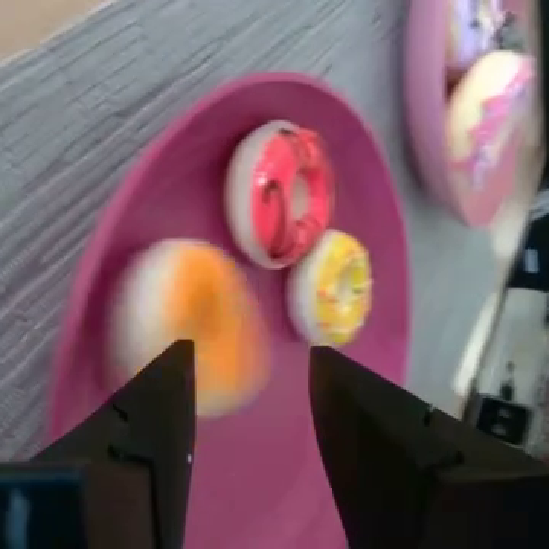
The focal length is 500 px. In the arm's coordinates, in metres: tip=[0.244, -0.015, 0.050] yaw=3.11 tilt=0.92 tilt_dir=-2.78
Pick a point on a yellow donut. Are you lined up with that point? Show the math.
Yellow donut: pixel (330, 281)
Spot straight below the gripper: (145, 347)
Offset right in the image ≈ 0.099 m
Offset up in the image ≈ 0.015 m
Image right, in the arm's axes = (cos(yaw), sin(yaw)) = (cos(3.11), sin(3.11)) = (-1.000, 0.032)
Image up, in the arm's axes = (-sin(yaw), cos(yaw)) = (-0.032, -1.000)
Move = offset right · image right + offset up · image up = 0.099 · (-1.000, 0.032) + 0.015 · (-0.032, -1.000) = (-0.099, -0.012) m
Goal = tip + move = (0.244, -0.015) + (-0.099, -0.012) = (0.145, -0.027) m
Distance to move = √((-0.099)² + (-0.012)²) = 0.100 m
Lined up (within 0.02 m)? 0.100 ≥ 0.02, so no
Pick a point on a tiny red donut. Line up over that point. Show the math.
Tiny red donut: pixel (279, 197)
Spot straight below the gripper: (145, 347)
Offset right in the image ≈ 0.060 m
Offset up in the image ≈ 0.046 m
Image right, in the arm's axes = (cos(yaw), sin(yaw)) = (cos(3.11), sin(3.11)) = (-1.000, 0.032)
Image up, in the arm's axes = (-sin(yaw), cos(yaw)) = (-0.032, -1.000)
Move = offset right · image right + offset up · image up = 0.060 · (-1.000, 0.032) + 0.046 · (-0.032, -1.000) = (-0.061, -0.044) m
Goal = tip + move = (0.244, -0.015) + (-0.061, -0.044) = (0.183, -0.059) m
Distance to move = √((-0.061)² + (-0.044)²) = 0.075 m
Lined up before the move (within 0.02 m)? 0.075 ≥ 0.02, so no
